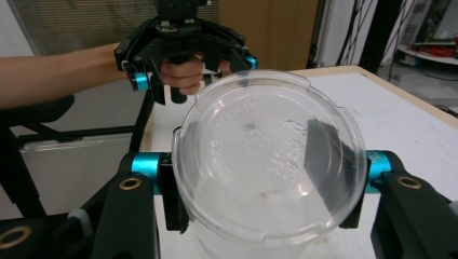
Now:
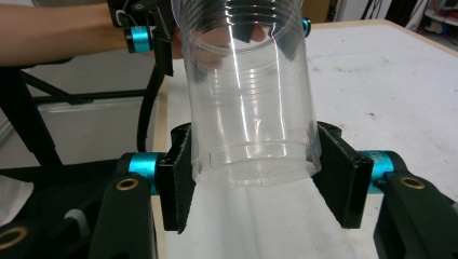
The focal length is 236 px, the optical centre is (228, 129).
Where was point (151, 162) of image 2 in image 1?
on the gripper
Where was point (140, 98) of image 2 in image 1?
[130, 134]
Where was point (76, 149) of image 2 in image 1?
[62, 189]
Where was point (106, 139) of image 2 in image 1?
[94, 178]
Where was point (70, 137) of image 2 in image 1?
[57, 176]
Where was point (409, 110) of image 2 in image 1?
hidden
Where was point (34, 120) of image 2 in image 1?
[19, 172]
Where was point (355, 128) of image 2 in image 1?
hidden
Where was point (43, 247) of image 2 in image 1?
on the gripper
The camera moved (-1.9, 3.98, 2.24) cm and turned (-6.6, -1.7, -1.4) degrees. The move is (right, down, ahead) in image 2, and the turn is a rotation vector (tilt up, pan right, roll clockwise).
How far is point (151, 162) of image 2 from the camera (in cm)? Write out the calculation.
Match in image 1: it moves with the camera, so can't triangulate
Depth ≈ 8.0 cm
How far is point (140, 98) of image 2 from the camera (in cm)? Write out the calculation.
Match in image 1: (130, 134)
Lens distortion: small
Corrected for the turn = (130, 134) rotated by (6.6, 1.7, 1.4) degrees = (138, 105)
Shift in y = 105 - 98 = 7 px, too small to triangulate
Depth ≈ 148.5 cm
